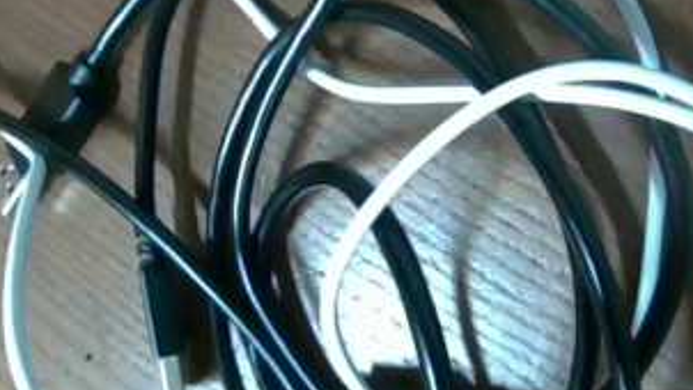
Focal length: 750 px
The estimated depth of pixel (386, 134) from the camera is 156 millimeters.
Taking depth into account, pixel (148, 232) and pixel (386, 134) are 56 millimeters apart.
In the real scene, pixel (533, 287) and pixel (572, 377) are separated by 20 millimeters, point to point.
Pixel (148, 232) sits 164 millimeters from the camera.
